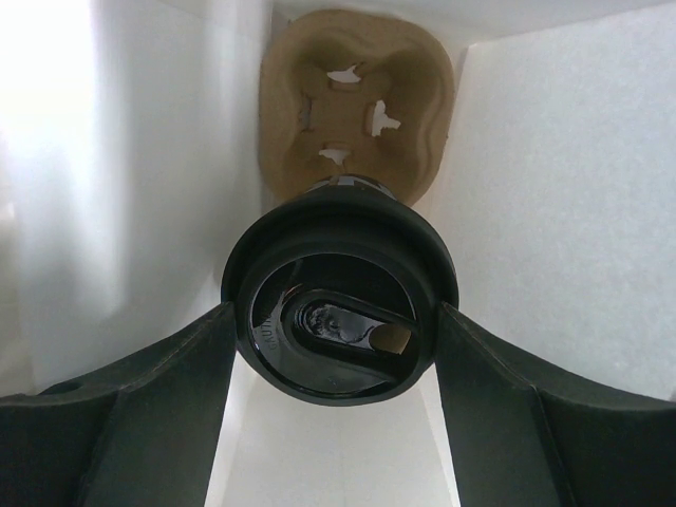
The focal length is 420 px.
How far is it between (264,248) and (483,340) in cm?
7.5

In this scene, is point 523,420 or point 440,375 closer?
point 523,420

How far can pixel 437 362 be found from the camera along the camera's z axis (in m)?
0.138

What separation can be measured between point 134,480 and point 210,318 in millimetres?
54

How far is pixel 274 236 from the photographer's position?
0.141 meters

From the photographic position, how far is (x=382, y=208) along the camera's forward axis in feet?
0.455

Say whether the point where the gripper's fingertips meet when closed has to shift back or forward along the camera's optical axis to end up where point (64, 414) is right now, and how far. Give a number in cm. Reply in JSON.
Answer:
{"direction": "back", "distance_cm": 9.5}

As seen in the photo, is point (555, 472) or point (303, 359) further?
point (303, 359)

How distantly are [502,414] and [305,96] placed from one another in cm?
17.5

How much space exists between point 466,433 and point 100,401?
8.6cm

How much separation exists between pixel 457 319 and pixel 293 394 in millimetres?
70

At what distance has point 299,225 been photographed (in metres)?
0.139

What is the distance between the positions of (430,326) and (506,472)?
59mm

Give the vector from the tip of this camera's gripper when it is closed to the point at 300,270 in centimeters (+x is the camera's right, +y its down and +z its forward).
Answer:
(-1.1, -1.5, -1.1)

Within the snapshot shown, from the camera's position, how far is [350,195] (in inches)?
5.49

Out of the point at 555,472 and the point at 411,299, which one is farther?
the point at 411,299

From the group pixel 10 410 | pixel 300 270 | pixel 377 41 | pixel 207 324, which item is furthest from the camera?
pixel 377 41

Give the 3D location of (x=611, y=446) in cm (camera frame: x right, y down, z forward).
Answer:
(3.5, 2.4, 5.2)

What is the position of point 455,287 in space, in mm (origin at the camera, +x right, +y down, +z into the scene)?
(42, 11, 148)

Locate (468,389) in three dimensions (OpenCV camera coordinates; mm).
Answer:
(33, 34, 106)

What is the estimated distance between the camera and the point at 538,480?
0.070m

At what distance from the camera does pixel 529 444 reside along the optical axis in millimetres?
72

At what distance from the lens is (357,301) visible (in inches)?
5.43

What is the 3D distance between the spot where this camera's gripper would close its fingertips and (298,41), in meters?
0.123

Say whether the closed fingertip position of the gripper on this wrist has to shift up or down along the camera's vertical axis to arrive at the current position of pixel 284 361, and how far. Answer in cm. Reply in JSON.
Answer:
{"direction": "down", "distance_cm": 1.8}

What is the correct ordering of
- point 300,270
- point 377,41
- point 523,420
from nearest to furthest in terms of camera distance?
1. point 523,420
2. point 300,270
3. point 377,41

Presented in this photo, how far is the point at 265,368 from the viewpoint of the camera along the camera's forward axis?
0.149 metres
